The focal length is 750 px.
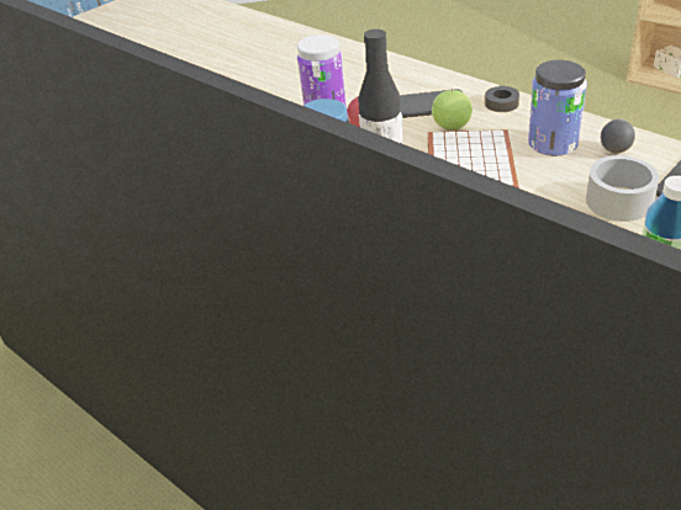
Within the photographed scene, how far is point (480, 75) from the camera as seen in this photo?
284.2 centimetres

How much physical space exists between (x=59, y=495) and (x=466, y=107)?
3.745 ft

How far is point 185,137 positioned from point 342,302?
0.229 meters

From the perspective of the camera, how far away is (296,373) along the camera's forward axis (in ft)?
2.926

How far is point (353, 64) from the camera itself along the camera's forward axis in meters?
1.441

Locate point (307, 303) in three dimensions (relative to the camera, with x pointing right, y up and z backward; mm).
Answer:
(-33, -50, -781)

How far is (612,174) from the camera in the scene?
1059 millimetres

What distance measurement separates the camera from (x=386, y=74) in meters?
1.018

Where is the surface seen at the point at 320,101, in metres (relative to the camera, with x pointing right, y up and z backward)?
(-0.028, 0.213, -1.047)

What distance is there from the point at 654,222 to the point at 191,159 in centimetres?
52.1

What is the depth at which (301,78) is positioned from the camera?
1185 mm

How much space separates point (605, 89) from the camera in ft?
8.811

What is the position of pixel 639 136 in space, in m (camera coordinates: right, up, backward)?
(0.477, 0.190, -1.168)

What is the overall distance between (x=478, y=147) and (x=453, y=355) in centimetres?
57.2

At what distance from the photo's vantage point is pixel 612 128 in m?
1.106

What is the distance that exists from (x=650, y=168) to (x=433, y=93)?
432 millimetres

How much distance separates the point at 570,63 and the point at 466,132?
19.0cm

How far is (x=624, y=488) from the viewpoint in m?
0.592
